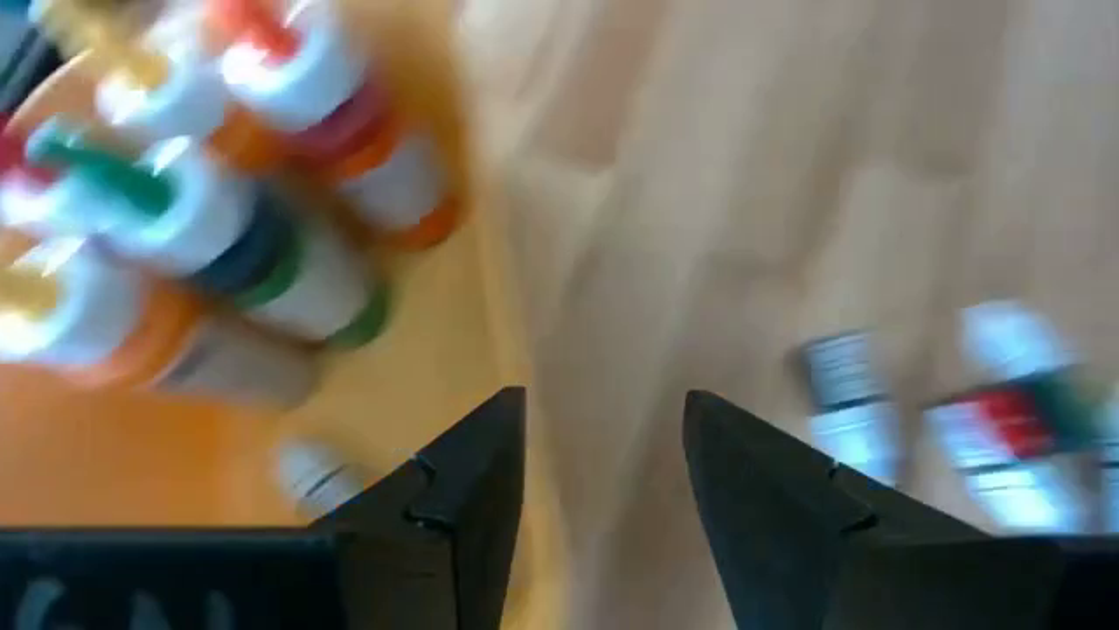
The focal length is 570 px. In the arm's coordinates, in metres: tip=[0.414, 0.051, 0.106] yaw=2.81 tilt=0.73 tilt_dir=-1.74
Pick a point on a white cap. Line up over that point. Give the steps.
White cap: pixel (1011, 342)
Spot straight below the gripper: (632, 471)
Error right in the image ~ 0.120 m
Error up in the image ~ 0.035 m
Image right, in the arm's axes = (cos(yaw), sin(yaw)) = (cos(2.81), sin(2.81)) = (-0.946, 0.326)
Image up, in the arm's axes = (-sin(yaw), cos(yaw)) = (-0.326, -0.946)
Move = error right * image right + error up * image up = 0.120 * (-0.946, 0.326) + 0.035 * (-0.326, -0.946) = (-0.125, 0.006) m
Target = tip + move = (0.414, 0.051) + (-0.125, 0.006) = (0.289, 0.057) m
Distance to move = sqrt((-0.125)**2 + 0.006**2) = 0.125 m
Already lined up (within 0.02 m)? 0.125 >= 0.02, so no
